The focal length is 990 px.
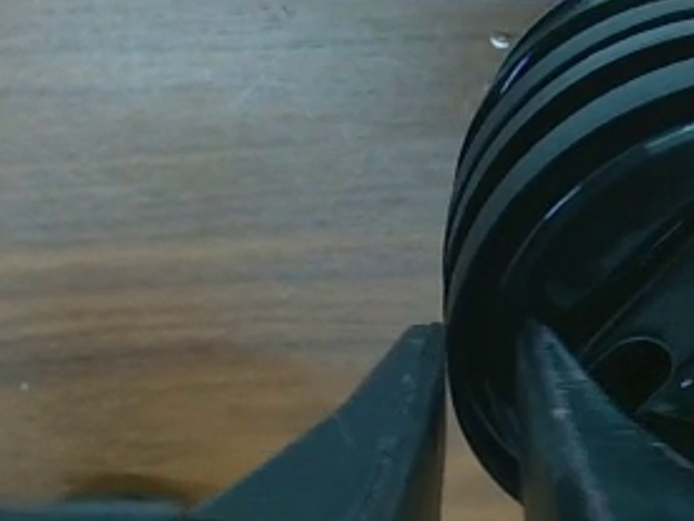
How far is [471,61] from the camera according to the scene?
20.6cm

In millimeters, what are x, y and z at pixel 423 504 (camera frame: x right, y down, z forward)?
(8, 25, 101)

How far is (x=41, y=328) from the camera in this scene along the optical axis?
0.263 metres

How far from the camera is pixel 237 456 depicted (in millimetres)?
267

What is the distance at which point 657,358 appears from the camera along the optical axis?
157 millimetres

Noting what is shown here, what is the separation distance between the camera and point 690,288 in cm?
14.9

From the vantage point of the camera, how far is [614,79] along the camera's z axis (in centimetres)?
14.3

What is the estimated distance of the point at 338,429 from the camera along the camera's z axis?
10.4cm

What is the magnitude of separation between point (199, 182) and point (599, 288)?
112 millimetres

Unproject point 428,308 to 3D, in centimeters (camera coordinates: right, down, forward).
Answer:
(2.0, 1.1, 23.4)

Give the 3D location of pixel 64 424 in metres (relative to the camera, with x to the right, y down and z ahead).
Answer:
(-0.073, 0.043, 0.275)

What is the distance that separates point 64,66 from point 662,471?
18.0cm

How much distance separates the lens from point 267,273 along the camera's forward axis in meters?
0.240

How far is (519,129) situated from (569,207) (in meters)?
0.019

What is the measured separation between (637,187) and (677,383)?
1.57 inches

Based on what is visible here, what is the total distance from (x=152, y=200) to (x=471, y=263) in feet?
0.381

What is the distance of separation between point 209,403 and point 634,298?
14.0 cm

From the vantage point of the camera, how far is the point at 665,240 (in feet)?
0.478
